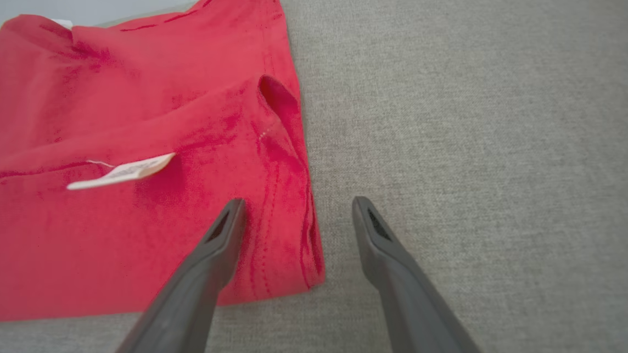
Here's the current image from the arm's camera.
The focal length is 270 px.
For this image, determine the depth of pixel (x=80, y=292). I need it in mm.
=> 111
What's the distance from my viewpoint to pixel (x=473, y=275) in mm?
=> 93
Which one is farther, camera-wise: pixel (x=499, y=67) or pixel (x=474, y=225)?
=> pixel (x=499, y=67)
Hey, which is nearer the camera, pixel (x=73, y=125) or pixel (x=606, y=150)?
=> pixel (x=606, y=150)
